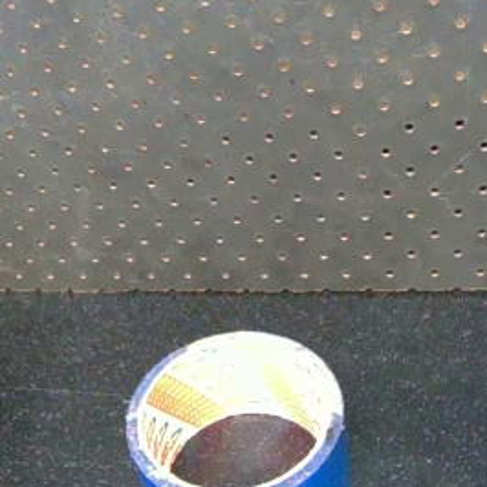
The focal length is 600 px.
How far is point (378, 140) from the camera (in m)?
0.328
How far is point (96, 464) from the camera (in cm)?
29.3
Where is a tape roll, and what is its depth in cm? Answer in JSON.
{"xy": [237, 407], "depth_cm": 30.1}
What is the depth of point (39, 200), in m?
0.401
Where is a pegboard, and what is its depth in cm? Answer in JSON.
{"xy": [431, 94], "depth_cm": 31.0}
